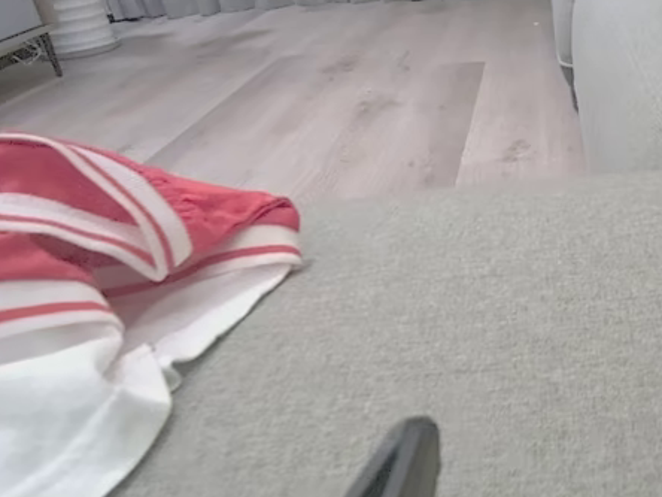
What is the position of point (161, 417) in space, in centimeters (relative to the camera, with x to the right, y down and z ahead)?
(-4.9, 5.1, 23.7)

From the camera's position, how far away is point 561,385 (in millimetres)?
204

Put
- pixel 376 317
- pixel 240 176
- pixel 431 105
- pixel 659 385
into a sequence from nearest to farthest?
pixel 659 385
pixel 376 317
pixel 240 176
pixel 431 105

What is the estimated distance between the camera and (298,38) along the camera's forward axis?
10.023 ft

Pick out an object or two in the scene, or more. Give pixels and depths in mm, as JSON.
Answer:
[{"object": "striped garment", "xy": [42, 339], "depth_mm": 247}]

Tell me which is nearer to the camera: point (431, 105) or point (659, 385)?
point (659, 385)

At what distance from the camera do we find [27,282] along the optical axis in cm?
25.8

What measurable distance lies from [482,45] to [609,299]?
7.898 feet

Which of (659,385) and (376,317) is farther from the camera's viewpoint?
(376,317)

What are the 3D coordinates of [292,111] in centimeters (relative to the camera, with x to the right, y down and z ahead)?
(-8.1, -34.8, 210.9)

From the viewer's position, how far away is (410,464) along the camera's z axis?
0.092m

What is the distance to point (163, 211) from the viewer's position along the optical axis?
30.6cm

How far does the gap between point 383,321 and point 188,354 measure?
0.064 meters

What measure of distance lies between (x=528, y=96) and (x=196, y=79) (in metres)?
1.150

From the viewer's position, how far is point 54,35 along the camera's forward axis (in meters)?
3.175

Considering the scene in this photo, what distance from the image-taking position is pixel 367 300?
0.922ft

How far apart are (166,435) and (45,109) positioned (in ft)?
8.076

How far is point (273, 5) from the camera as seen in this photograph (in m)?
3.850
